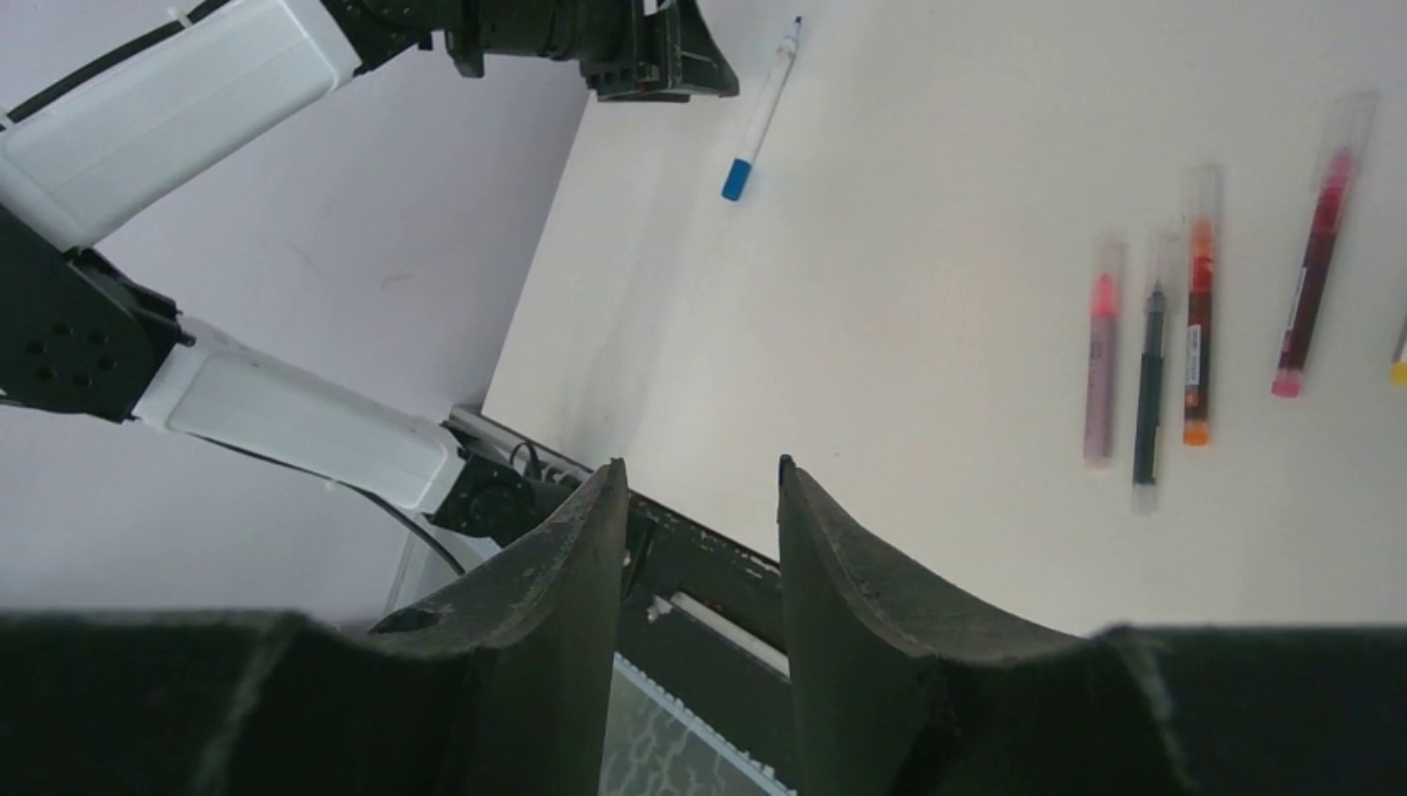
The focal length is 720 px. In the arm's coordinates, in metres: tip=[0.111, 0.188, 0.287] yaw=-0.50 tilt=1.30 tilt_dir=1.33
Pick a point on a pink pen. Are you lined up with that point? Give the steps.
Pink pen: pixel (1110, 256)
Going straight down, the gripper lands at: (1092, 564)
Error right in the picture ≈ 0.032 m
Error up in the picture ≈ 0.162 m
Picture right, in the arm's axes = (cos(yaw), sin(yaw)) = (cos(-0.50), sin(-0.50)) = (0.878, -0.479)
Picture up, in the arm's axes = (-sin(yaw), cos(yaw)) = (0.479, 0.878)
Move = error right × picture right + error up × picture up = 0.032 × (0.878, -0.479) + 0.162 × (0.479, 0.878) = (0.106, 0.127) m
Target = tip + move = (0.111, 0.188) + (0.106, 0.127) = (0.217, 0.315) m
Length of the move = √(0.106² + 0.127²) = 0.165 m
Lined up (within 0.02 m)? 0.165 ≥ 0.02, so no
